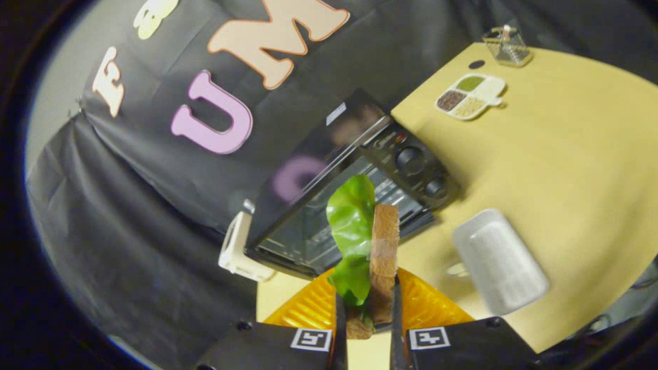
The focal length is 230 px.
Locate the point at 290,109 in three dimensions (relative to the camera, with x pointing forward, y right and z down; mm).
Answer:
(694, -131, -270)

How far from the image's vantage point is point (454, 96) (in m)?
0.458

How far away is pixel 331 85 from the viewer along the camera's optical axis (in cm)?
64.2

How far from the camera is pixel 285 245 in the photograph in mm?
405

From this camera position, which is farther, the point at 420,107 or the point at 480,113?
the point at 420,107

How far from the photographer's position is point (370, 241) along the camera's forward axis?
5.32 inches

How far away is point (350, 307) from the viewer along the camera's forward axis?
10.5 centimetres

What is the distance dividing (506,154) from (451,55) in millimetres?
517

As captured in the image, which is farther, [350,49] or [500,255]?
[350,49]

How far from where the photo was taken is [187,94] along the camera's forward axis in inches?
24.85

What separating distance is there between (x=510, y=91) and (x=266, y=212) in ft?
1.840

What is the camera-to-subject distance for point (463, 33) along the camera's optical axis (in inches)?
19.55

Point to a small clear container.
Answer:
(507, 45)

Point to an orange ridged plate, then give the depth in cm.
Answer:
[307,308], 9.5 cm

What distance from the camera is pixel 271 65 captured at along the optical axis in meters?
0.586

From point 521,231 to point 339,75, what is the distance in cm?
64.5

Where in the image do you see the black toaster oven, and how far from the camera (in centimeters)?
[391,150], 26.8 centimeters

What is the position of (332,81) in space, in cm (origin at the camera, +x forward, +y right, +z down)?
(63.3, -0.1, -35.5)

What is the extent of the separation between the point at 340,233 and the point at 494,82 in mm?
523

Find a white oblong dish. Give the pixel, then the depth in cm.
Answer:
(502,259), 20.8 cm

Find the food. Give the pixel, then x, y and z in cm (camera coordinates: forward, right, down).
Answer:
[368,245], at (13.5, 2.3, 4.2)

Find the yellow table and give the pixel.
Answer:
(570, 146)
